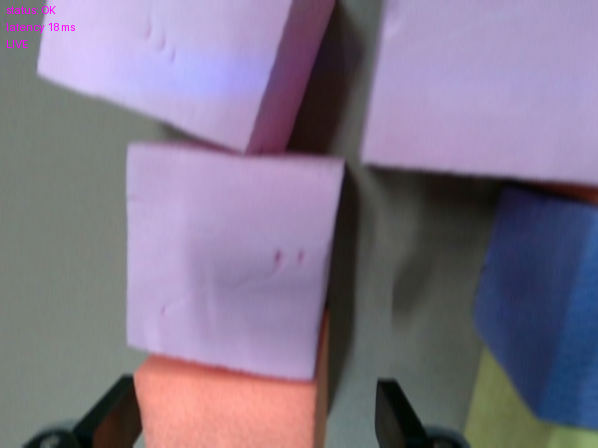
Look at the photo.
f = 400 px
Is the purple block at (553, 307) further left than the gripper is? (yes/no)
no
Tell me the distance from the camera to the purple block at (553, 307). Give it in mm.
Maybe 104 millimetres.
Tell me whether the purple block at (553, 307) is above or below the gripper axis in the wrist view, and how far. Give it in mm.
Move 52 millimetres up.
